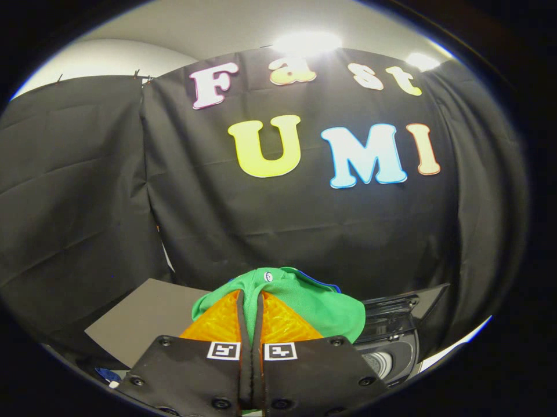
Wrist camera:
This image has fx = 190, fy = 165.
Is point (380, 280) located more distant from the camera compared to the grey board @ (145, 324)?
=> Yes.
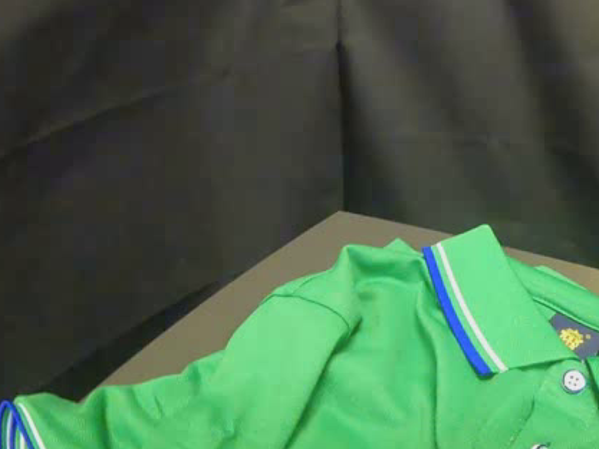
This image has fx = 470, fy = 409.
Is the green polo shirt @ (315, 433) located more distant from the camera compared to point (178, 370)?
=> No.
